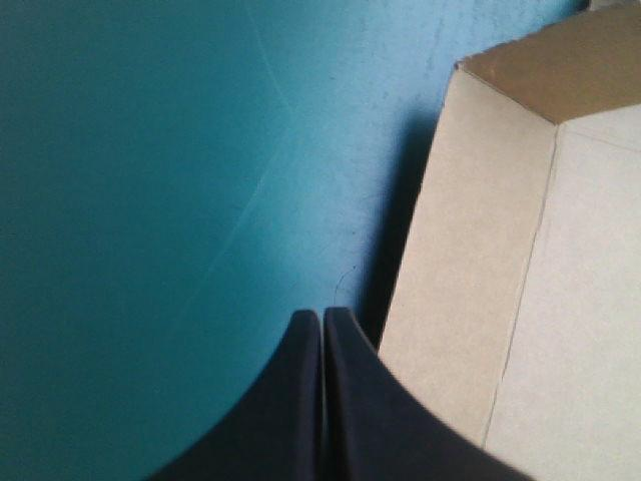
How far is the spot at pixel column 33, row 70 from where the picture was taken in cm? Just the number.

28.7

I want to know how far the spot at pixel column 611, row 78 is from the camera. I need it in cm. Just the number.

24.6

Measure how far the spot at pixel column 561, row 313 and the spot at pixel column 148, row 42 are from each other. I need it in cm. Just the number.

30.6

